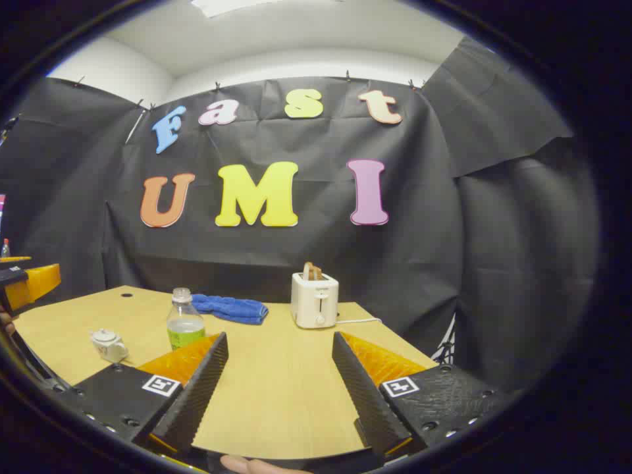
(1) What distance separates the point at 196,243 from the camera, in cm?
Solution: 83.9 centimeters
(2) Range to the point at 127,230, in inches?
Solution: 32.2 inches
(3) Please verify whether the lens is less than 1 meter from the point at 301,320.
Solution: yes
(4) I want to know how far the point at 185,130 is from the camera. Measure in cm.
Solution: 93.5 centimeters
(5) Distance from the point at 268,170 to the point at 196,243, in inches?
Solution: 19.5 inches
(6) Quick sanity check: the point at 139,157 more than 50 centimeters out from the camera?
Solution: yes
